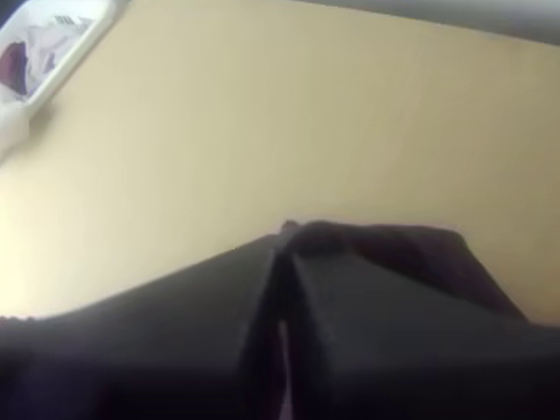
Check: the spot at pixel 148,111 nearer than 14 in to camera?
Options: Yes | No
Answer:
No
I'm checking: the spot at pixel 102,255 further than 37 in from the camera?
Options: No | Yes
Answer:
No
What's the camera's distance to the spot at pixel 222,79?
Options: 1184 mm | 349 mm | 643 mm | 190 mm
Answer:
643 mm
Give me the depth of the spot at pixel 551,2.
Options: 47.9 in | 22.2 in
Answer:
22.2 in
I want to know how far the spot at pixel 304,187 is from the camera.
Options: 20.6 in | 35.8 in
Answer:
20.6 in
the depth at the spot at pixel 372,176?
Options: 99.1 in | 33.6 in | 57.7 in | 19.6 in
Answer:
19.6 in
